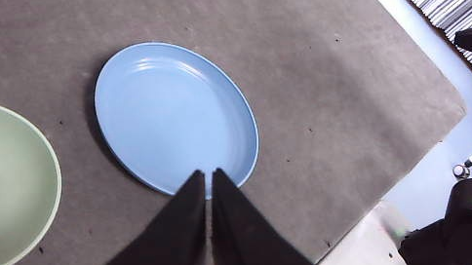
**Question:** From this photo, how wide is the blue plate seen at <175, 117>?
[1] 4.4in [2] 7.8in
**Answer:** 2

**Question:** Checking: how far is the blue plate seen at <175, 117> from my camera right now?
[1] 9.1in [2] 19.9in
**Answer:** 2

